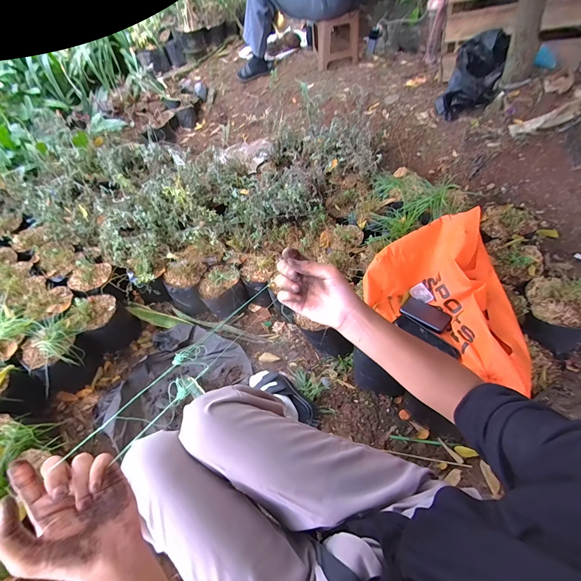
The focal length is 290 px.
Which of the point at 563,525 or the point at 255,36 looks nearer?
the point at 563,525

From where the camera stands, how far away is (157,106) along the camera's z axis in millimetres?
1785

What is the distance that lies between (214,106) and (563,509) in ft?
7.510

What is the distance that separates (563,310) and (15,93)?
234.7 cm

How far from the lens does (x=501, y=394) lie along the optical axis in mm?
333

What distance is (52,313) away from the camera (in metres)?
0.906

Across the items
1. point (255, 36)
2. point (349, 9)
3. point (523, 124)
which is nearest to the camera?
point (523, 124)

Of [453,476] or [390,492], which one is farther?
[453,476]

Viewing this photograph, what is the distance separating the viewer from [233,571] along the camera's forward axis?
354 mm

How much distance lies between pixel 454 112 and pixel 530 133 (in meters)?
0.297

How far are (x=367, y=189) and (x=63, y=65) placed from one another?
6.380 ft

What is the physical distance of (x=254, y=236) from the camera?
102.8cm

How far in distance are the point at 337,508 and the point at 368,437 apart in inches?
14.08

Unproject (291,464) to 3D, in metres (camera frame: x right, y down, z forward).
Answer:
(0.001, 0.247, 0.407)

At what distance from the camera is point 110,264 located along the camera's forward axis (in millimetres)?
1054

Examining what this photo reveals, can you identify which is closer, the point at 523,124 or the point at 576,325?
the point at 576,325

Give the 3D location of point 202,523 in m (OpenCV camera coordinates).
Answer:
(-0.114, 0.301, 0.372)

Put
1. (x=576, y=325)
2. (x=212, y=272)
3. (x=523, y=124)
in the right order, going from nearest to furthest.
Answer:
(x=576, y=325), (x=212, y=272), (x=523, y=124)

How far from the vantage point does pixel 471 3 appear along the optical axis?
1564 millimetres

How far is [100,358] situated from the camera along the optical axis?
3.205 ft

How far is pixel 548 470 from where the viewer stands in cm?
22.1

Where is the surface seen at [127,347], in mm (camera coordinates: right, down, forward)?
(-574, 200, 1015)

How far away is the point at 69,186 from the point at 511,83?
183.9 cm
